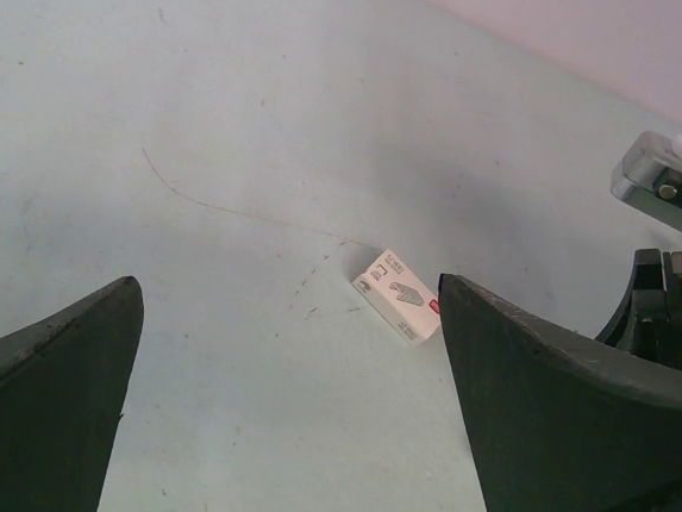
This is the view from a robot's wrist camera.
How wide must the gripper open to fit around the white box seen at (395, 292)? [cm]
The white box seen at (395, 292): about 3.2 centimeters.
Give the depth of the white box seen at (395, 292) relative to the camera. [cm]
30.7 centimeters, roughly.
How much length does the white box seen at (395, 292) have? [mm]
About 53 millimeters.
